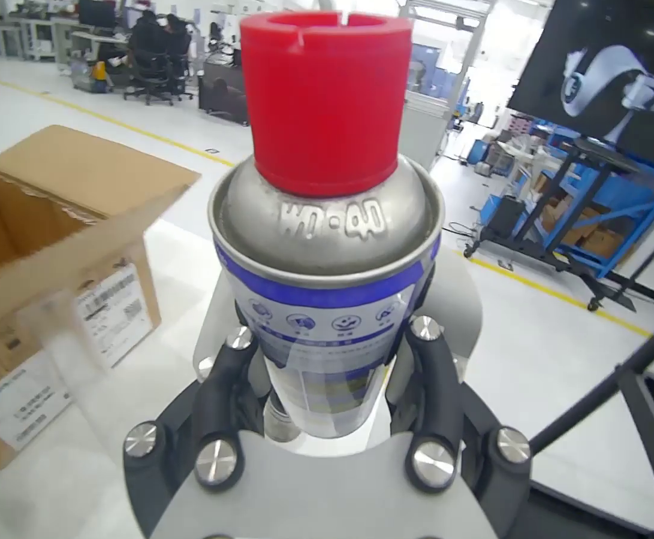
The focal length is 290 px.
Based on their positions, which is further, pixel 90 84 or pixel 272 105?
pixel 90 84

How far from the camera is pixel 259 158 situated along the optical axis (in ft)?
0.21

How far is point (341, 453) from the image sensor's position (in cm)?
34.0

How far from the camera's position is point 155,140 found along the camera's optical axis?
8.850 ft

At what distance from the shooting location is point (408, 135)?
293.6 centimetres

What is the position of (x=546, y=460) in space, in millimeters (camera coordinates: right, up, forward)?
(811, -711, 975)

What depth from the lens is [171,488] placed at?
0.202ft

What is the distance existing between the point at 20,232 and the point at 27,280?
0.32 metres

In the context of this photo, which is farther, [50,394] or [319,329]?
[50,394]

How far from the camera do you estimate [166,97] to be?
3.96m

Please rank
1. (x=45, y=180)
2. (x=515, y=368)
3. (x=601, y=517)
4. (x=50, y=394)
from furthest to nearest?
1. (x=515, y=368)
2. (x=601, y=517)
3. (x=45, y=180)
4. (x=50, y=394)

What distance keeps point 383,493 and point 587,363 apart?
6.503 ft

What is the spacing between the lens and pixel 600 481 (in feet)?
3.04

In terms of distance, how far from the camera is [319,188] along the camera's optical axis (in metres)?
0.06

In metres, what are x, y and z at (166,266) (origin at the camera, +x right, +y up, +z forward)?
(-0.292, 0.006, 0.519)

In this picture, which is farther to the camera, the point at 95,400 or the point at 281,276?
the point at 95,400

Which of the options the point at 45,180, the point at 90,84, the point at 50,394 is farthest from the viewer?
the point at 90,84

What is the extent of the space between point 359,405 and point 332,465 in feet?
0.21

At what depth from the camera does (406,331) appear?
0.285 feet

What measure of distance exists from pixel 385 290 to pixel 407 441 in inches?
1.33

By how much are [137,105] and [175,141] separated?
4.526ft

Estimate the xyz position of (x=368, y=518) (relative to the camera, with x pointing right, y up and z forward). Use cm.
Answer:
(0.7, -4.5, 4.9)

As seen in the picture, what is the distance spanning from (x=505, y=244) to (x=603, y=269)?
0.84 meters
